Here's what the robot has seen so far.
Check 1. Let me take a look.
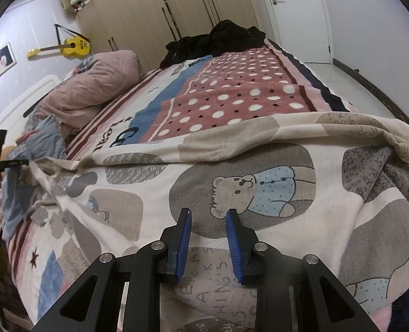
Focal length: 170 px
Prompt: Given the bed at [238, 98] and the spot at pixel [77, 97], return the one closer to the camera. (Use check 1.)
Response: The bed at [238, 98] is nearer the lens.

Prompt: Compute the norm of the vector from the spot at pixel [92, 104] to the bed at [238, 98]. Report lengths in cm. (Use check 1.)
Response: Roughly 78.8 centimetres.

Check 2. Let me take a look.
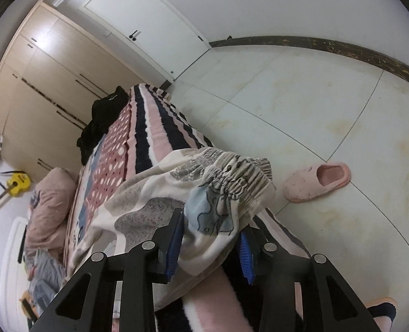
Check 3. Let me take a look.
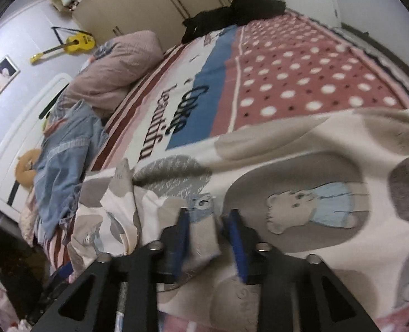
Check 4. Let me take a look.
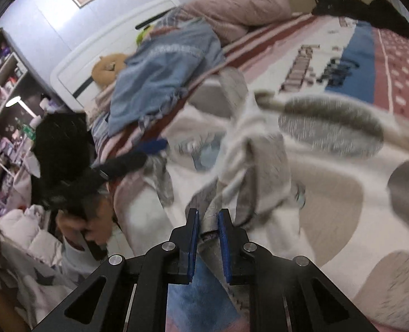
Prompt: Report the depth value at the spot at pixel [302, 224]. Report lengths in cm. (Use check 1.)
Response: Roughly 8.9 centimetres.

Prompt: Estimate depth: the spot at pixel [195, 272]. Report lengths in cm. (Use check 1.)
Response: The spot at pixel [195, 272] sits about 9.2 centimetres away.

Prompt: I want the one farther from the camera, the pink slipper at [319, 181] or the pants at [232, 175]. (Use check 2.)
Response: The pink slipper is farther.

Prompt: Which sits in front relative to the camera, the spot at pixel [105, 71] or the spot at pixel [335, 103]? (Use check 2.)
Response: It looks like the spot at pixel [335, 103] is nearer.

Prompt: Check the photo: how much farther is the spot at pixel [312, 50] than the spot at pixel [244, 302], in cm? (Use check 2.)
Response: 75.2 centimetres, approximately.

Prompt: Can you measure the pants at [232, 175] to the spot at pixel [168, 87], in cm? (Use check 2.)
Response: ~260.4 centimetres

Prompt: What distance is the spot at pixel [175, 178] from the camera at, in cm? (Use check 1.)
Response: 16.3 centimetres or so.

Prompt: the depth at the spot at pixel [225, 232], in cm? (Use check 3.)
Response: 11.6 centimetres.

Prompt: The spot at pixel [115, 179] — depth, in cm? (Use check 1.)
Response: The camera is 20.0 centimetres from the spot at pixel [115, 179].

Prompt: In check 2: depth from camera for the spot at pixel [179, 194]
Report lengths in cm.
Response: Its depth is about 13.0 centimetres.

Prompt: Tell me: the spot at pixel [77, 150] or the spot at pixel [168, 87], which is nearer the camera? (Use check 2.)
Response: Looks like the spot at pixel [77, 150].

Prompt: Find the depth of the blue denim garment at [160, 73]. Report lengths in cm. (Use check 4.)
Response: Maybe 36.2 centimetres.

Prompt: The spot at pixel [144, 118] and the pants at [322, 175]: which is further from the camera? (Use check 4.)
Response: It would be the spot at pixel [144, 118].

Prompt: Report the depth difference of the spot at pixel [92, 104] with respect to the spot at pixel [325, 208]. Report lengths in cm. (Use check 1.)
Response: The spot at pixel [92, 104] is farther by 61.4 centimetres.

